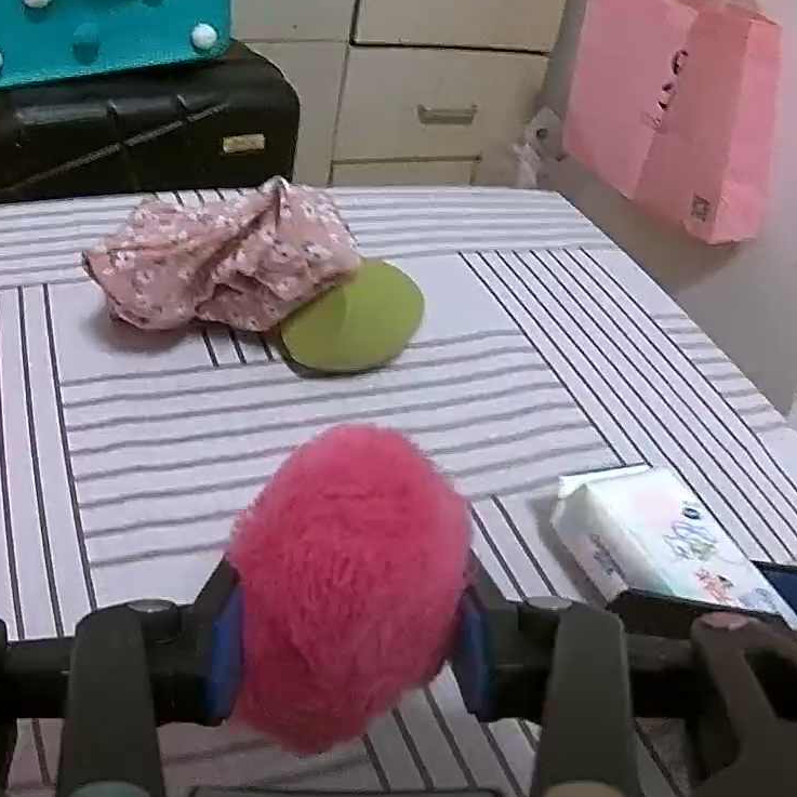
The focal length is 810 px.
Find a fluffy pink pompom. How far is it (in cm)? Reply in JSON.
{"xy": [350, 579], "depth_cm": 12.9}
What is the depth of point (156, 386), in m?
0.271
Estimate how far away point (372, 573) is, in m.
0.129
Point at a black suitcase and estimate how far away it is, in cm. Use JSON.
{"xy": [140, 130], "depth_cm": 79.0}
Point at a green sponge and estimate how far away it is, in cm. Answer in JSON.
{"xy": [353, 330], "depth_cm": 27.5}
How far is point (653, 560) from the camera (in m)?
0.205
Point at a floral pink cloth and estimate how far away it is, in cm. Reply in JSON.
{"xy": [224, 253], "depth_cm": 25.0}
